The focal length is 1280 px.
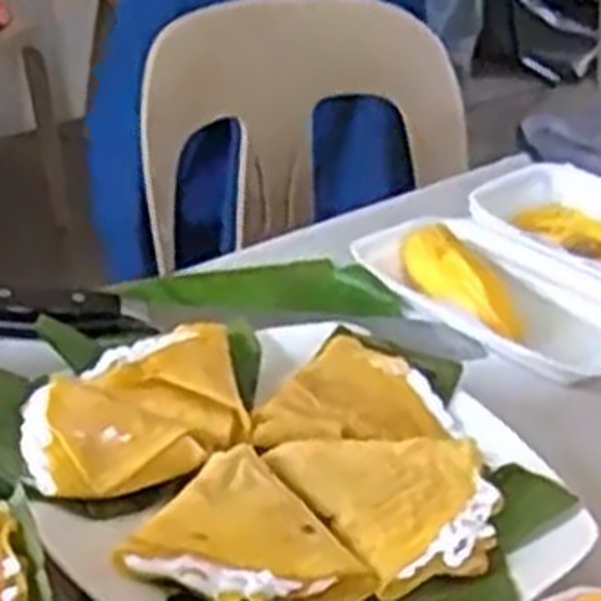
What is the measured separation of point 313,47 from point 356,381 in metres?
0.626

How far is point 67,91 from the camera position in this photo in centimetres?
272.4

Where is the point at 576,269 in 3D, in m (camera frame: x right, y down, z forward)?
(0.172, -0.019, 0.802)

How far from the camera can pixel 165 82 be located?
1.121m

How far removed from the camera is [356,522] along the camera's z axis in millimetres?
527

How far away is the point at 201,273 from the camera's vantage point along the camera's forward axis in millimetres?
769

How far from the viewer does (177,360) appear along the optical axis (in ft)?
2.016

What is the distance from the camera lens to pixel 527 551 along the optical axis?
53.8 centimetres

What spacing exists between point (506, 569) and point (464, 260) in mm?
286

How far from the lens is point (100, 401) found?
0.583 m

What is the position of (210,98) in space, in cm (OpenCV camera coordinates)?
(-8.0, -17.8, 115.4)

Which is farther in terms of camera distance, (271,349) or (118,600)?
(271,349)

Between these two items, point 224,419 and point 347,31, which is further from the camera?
point 347,31

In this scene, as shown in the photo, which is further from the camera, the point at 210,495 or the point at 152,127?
the point at 152,127

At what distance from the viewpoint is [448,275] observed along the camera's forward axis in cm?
77.5

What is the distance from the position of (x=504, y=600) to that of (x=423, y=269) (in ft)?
1.020

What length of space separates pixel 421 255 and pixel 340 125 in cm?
58.5

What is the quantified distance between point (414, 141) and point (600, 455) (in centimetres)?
69.8

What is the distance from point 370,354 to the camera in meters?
0.648

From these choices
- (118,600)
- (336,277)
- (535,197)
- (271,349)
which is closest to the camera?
(118,600)

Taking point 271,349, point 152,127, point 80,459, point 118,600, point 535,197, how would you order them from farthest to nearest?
1. point 152,127
2. point 535,197
3. point 271,349
4. point 80,459
5. point 118,600

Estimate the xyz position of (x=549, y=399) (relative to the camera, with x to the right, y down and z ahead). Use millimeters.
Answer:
(139, 55, 711)

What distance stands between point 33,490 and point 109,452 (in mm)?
42
